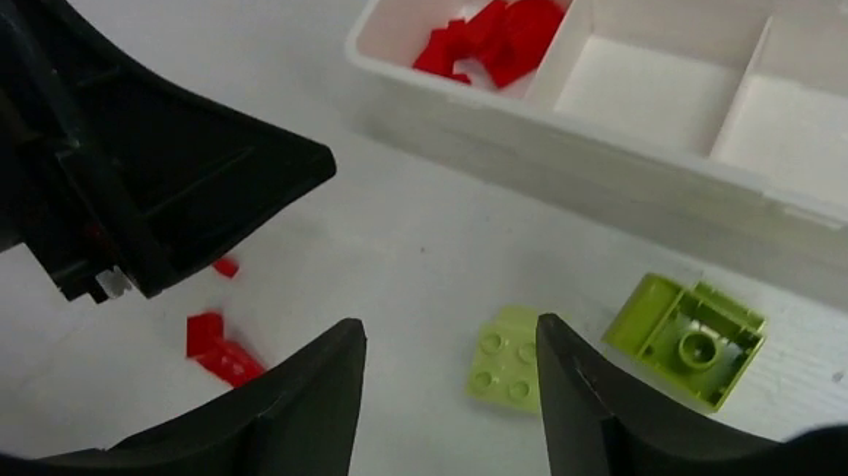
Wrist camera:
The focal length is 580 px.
- Straight-line check: does the white tray @ (x=689, y=41) lie within 10 cm of the fingertips? Format: JSON
- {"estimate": false}
- To put the white tray @ (x=689, y=41) at the yellow-green lego @ (x=504, y=370), which way in the frame must it move? Answer with up or down. Format: JSON
- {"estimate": "down"}
- What horizontal direction, left or right, takes the yellow-green lego @ (x=504, y=370) to the white tray @ (x=689, y=41) in this picture? Format: JSON
- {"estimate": "right"}
